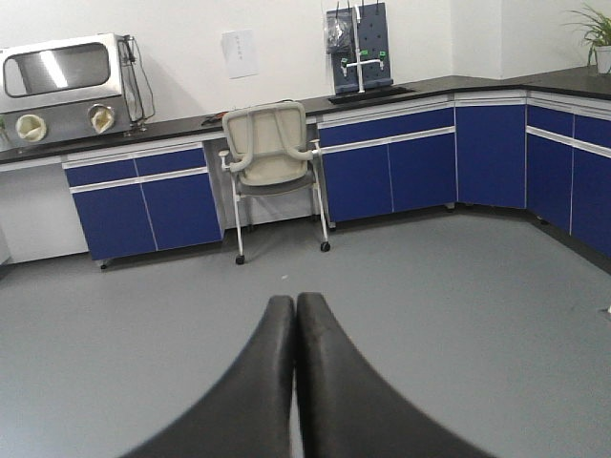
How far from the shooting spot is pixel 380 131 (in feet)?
8.77

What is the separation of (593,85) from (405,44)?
1.42 metres

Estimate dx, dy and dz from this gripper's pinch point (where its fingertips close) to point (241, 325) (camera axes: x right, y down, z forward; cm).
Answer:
(-22.4, 47.0, 187.7)

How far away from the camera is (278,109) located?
237.3 cm

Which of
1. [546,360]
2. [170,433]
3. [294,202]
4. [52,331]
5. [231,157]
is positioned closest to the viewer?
[170,433]

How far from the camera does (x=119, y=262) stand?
2931 mm

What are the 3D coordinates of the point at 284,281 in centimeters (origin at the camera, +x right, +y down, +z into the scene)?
(-4.4, 36.3, 233.7)

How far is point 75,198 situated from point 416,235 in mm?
1914

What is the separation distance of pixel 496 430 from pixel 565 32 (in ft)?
7.36

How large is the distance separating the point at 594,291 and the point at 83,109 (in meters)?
2.63

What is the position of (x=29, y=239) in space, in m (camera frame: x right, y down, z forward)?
(-1.703, 0.207, 3.061)

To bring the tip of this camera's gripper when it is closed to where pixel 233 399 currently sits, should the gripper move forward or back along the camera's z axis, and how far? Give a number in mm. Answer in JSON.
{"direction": "back", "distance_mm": 48}

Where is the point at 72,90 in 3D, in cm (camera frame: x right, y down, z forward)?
(-123.0, -65.4, 263.7)

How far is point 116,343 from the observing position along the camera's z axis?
2.04m

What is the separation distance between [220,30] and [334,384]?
325.7 cm

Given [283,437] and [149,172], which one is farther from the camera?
[149,172]

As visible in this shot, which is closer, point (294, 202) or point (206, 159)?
point (206, 159)

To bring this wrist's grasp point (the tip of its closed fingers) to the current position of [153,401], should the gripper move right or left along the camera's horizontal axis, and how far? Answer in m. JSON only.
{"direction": "left", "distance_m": 0.484}

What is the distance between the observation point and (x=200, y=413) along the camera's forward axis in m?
0.07

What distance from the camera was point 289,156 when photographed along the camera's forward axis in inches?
98.39

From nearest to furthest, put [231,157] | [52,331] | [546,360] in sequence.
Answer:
[546,360] → [52,331] → [231,157]

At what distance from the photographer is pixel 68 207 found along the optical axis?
299.9 cm

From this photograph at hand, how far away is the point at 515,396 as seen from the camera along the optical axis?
140.7 cm

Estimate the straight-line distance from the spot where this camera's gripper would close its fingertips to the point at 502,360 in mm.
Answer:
1665

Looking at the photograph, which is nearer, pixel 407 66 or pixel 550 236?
pixel 550 236

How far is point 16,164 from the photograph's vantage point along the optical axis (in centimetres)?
258.2

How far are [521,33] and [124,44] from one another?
2291 millimetres
